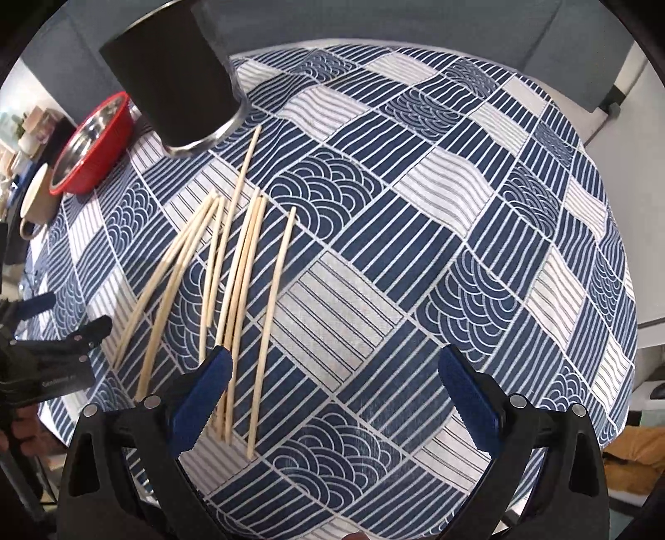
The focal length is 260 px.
### Say which is nearer to the lens: the spot at 215,116 or the cup at 175,82. Reply in plain English.
The cup at 175,82 is nearer the lens.

### How far is the tablecloth at 457,233 from where the picture was taken? Reply in plain English.
The tablecloth at 457,233 sits about 0.183 meters away.

### How far does the spot at 367,219 lie from the point of view of this shot? Reply in plain English.
Depth: 0.190 meters.

### Estimate the camera's range to the spot at 342,279. Reply in plain English.
About 0.179 meters.

### From where this photo was taken, how far away is the spot at 254,287? Reply in plain English.
About 0.180 meters.

### Let me check the distance from the cup at 175,82 to the tablecloth at 457,233. Reply in plain English.
I'd say 0.271 meters.

### Please determine how far apart the spot at 367,219 and the spot at 236,297 are. Reply in plain English.
0.113 meters or so.

